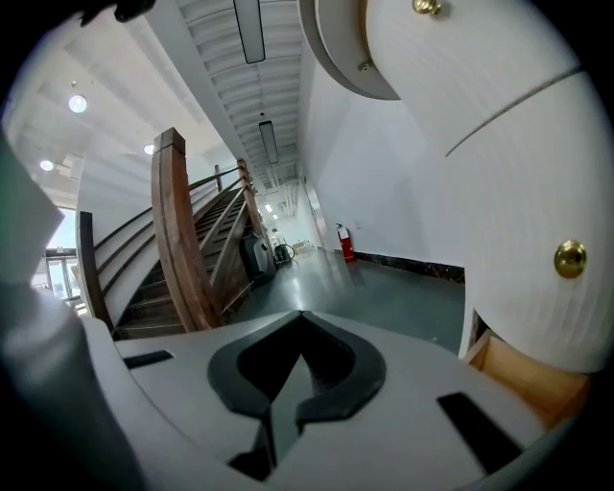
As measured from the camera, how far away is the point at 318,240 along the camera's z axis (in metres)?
4.314

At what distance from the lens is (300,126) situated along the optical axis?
2.275 m

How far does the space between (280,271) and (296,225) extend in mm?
2530

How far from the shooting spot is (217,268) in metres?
1.122

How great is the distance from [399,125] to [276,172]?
405.4 centimetres

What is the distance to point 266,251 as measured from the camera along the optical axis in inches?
92.44

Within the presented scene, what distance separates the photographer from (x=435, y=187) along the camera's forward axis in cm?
52.7

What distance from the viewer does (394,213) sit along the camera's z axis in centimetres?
88.4

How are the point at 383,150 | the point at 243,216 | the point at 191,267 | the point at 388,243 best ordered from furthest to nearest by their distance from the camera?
the point at 243,216 > the point at 388,243 > the point at 383,150 > the point at 191,267

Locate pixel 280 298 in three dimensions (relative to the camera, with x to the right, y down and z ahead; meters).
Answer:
(-0.222, 0.515, 1.236)

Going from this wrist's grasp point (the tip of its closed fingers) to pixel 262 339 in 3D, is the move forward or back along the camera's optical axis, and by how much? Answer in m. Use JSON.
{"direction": "back", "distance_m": 0.040}

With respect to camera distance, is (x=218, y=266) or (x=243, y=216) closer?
(x=218, y=266)

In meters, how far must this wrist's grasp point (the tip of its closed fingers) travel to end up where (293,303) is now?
1.034

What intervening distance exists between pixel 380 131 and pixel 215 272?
1.578 meters

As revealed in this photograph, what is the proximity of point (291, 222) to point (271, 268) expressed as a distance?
2815 mm

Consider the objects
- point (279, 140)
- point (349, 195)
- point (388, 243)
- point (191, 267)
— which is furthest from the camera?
point (279, 140)

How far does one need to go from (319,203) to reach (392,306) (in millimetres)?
2514

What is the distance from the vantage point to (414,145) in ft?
1.766

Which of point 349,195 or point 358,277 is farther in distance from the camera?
point 349,195

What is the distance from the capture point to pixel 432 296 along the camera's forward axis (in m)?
0.522

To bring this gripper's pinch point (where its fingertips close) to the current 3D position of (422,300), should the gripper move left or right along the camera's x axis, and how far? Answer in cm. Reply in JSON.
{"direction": "right", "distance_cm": 55.0}

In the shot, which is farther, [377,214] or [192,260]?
[377,214]

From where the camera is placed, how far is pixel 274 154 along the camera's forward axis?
9.396 feet

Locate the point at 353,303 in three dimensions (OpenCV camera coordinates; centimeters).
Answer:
(27.7, 36.0, 77.5)

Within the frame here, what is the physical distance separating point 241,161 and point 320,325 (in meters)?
3.518

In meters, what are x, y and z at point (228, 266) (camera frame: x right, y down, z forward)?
(-0.767, 0.250, 1.343)

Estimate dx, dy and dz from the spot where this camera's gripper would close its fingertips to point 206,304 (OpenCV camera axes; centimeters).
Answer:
(-48.4, 26.2, 50.0)
